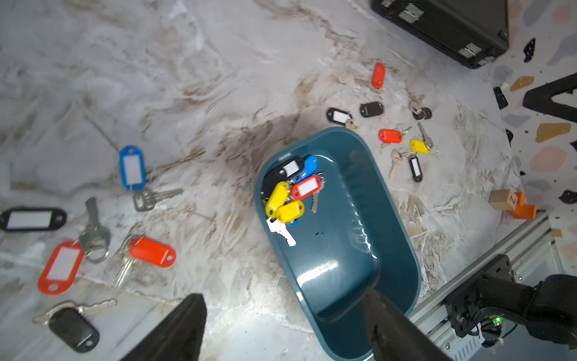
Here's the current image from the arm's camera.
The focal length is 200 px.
Going to the yellow tag at 419,147 after the black-tagged key at 69,325, would the gripper head right or left? -> right
Would it be wrong to say the blue tag at 131,154 is in the left half of the picture? -> no
If the red tag at 59,273 were moved to exactly where the yellow tag at 419,147 is, would it look bigger in the photo? -> no
Which way, left or right, should a helper shove the blue tag at 131,154, as seen by the camera, so the gap between it and the gripper grows? -> left
Counting pixel columns from the left edge, does the yellow tag at 419,147 sit in a higher-numbered column than the black-tagged key at 69,325? -> yes
If the black-tagged key at 69,325 and the yellow tag at 419,147 were slid sideways until both sat on one line of sight from the camera, which would be hidden behind the other, the black-tagged key at 69,325 or the yellow tag at 419,147? -> the yellow tag
